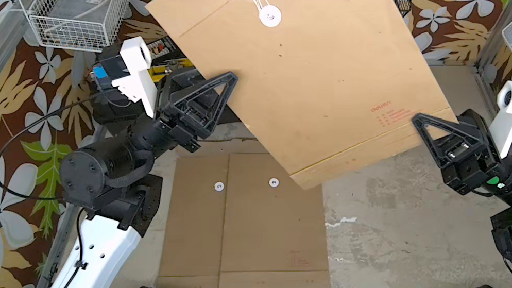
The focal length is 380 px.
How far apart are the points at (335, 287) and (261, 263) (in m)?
0.168
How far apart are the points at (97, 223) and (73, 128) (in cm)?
61.5
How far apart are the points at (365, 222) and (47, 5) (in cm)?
87.4
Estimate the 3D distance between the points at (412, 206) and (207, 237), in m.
0.499
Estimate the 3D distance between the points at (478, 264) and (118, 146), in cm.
80.9
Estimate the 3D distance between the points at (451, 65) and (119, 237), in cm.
112.3
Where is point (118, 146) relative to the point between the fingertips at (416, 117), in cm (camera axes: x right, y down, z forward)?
-36.1, 3.3, -2.4
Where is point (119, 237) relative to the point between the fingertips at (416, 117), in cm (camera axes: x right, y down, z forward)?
-36.7, 14.7, -0.7
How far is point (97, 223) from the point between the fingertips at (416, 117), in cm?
42.2
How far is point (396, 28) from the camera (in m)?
0.412
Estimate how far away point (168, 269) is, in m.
0.835
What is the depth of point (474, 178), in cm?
46.2
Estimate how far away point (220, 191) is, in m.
0.950
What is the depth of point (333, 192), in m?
0.952
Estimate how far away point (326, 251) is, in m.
0.863
